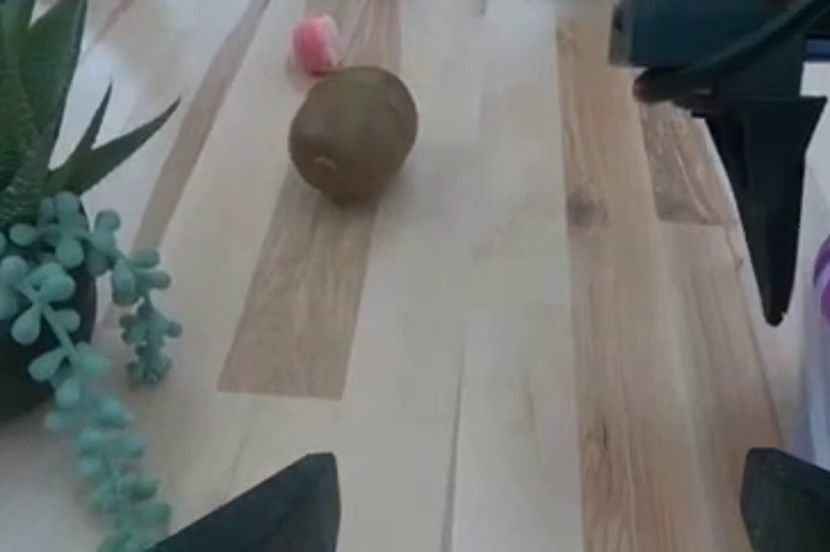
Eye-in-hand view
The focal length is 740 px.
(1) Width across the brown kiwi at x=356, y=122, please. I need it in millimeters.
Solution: 48 millimeters
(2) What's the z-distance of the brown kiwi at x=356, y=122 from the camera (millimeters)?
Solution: 315 millimeters
